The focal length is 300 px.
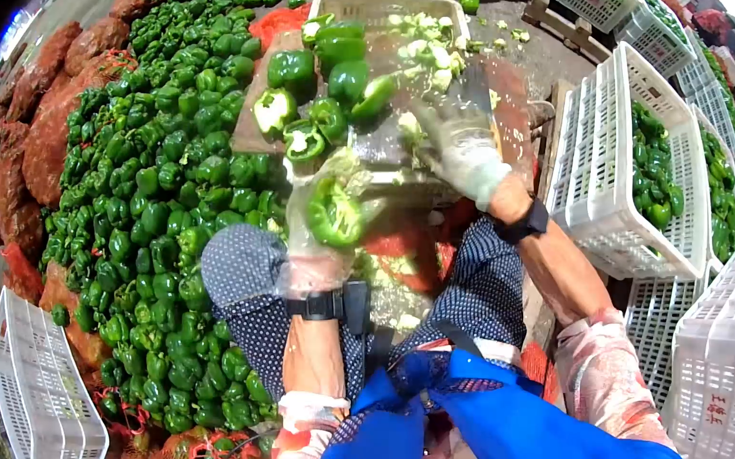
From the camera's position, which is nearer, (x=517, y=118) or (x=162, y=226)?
(x=517, y=118)

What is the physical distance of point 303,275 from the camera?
341 mm

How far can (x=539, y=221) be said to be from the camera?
253 mm

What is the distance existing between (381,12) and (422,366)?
0.808 metres

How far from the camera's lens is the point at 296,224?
339 mm

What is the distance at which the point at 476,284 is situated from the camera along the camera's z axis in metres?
0.485

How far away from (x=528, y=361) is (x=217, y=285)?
588 millimetres

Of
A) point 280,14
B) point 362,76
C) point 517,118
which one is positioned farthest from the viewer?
point 280,14

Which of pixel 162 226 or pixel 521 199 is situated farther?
pixel 162 226

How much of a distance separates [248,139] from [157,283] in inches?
17.85

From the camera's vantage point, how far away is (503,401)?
19.3 cm

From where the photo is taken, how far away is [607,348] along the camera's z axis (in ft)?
0.623

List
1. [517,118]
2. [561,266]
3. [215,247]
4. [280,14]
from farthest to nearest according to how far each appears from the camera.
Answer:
[280,14]
[517,118]
[215,247]
[561,266]

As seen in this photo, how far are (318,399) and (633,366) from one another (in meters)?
0.347

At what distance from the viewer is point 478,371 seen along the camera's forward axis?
0.330 meters

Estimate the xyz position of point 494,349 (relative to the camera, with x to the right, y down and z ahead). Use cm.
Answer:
(19.8, 18.8, 40.7)

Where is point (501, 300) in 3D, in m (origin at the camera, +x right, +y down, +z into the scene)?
(0.229, 0.120, 0.460)

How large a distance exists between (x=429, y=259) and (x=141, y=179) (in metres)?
0.755

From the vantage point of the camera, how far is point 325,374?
1.044 ft

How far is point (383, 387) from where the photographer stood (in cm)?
30.2

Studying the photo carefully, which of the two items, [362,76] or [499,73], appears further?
[499,73]

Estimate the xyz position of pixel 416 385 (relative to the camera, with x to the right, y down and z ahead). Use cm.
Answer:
(5.8, 19.4, 32.6)

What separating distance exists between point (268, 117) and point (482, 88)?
0.382 m
